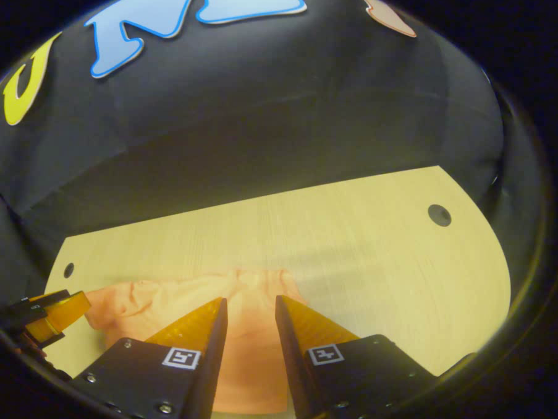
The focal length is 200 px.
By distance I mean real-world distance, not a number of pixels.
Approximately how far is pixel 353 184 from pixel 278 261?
11.77 inches

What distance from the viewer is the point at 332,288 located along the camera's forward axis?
0.290 m

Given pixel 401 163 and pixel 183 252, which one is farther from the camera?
pixel 401 163

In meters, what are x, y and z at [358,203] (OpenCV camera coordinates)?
(0.186, -0.017, 0.432)

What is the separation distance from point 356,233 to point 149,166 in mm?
488

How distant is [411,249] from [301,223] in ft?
0.796

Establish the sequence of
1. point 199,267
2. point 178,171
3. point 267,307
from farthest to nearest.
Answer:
point 178,171 > point 199,267 > point 267,307

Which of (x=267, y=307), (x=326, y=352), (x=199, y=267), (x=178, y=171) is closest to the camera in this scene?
(x=326, y=352)

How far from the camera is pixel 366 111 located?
1.172 feet

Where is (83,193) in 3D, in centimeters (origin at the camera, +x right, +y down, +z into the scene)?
(-59.7, -6.6, 38.1)

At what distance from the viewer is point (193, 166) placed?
1.354 ft

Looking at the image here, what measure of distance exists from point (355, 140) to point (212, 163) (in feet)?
1.101

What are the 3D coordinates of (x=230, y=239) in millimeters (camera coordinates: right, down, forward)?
(-99, 69, 391)

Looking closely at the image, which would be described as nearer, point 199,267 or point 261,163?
point 199,267

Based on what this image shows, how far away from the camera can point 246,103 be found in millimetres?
325

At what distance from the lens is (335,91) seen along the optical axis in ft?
1.058

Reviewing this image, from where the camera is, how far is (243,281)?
12.00 inches

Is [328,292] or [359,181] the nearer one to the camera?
[328,292]

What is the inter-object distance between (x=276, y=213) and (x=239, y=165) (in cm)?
14.9

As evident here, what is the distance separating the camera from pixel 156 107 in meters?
0.286

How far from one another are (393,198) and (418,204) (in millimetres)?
73

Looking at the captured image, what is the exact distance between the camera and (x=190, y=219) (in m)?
0.450

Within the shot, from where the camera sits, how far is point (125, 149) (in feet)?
1.091
